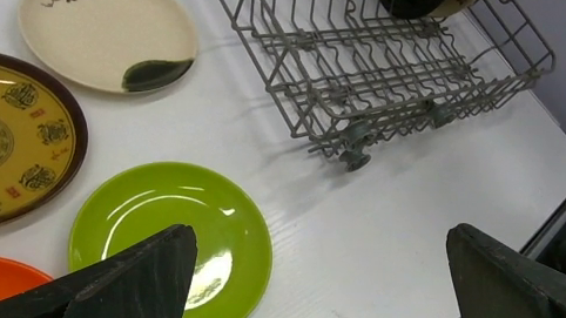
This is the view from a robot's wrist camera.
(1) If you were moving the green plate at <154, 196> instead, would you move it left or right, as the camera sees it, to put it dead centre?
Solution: right
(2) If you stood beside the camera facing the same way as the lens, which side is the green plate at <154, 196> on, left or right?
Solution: left
